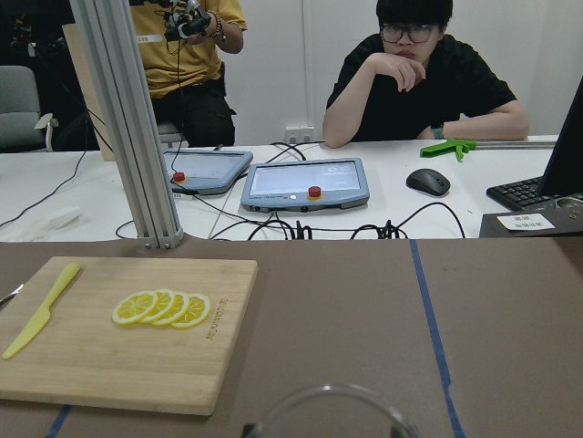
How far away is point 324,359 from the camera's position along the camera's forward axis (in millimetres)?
475

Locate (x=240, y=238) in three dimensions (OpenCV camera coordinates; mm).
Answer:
(-110, 44, 884)

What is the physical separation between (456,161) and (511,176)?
0.477ft

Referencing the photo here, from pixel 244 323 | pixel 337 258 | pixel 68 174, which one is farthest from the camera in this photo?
pixel 68 174

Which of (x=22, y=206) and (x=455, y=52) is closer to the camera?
(x=22, y=206)

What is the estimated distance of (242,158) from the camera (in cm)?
117.5

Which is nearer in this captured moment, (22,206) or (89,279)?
(89,279)

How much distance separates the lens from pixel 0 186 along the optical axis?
1210 millimetres

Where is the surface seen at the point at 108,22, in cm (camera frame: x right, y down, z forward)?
(-22.4, -23.8, 51.3)

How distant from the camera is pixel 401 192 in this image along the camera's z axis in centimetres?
100.4

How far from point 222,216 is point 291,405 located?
1.971 feet

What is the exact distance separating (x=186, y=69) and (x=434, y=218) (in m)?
1.150

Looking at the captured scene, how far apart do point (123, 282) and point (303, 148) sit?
2.627 feet

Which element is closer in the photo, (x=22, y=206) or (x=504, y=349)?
(x=504, y=349)

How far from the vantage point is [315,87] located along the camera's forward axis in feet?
8.006

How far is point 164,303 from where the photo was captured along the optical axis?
20.91 inches

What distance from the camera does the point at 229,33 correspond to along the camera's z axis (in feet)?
5.128

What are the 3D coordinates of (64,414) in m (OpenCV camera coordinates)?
(-0.238, 0.205, 0.436)

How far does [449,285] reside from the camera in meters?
0.565

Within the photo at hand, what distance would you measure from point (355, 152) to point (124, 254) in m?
0.763

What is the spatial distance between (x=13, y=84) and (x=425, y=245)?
2484 millimetres

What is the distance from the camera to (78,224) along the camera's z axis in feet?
3.244

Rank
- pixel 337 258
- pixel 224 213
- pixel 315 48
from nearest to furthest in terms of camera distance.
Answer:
pixel 337 258 < pixel 224 213 < pixel 315 48
